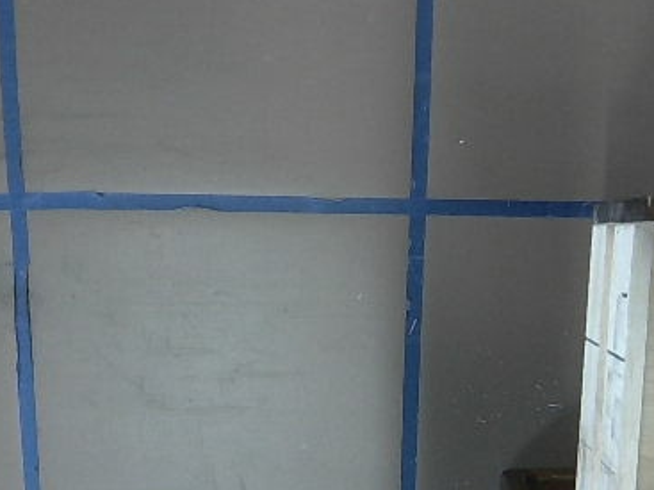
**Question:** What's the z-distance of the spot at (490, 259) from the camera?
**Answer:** Roughly 49.5 cm.

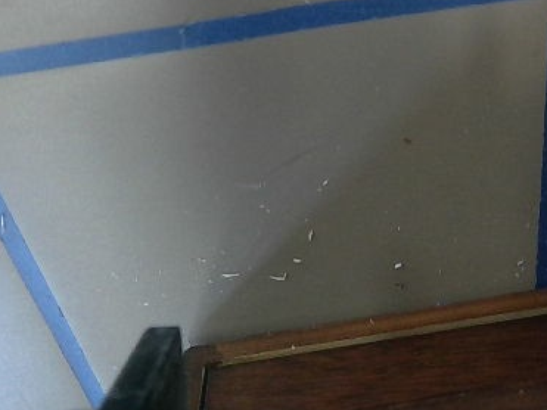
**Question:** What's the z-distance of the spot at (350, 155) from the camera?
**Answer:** Roughly 28.8 cm.

